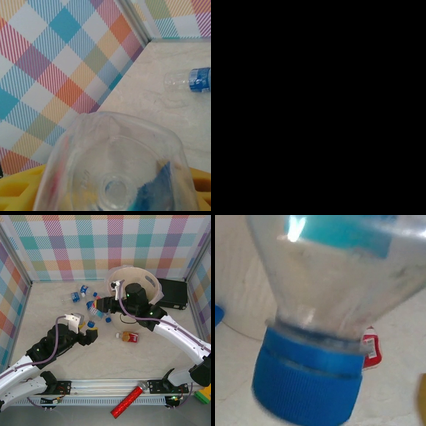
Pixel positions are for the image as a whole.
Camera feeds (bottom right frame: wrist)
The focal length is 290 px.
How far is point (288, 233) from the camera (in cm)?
7.4
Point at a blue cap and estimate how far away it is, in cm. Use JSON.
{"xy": [307, 387], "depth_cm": 7.5}
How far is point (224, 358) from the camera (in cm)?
36.7
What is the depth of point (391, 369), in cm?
43.5
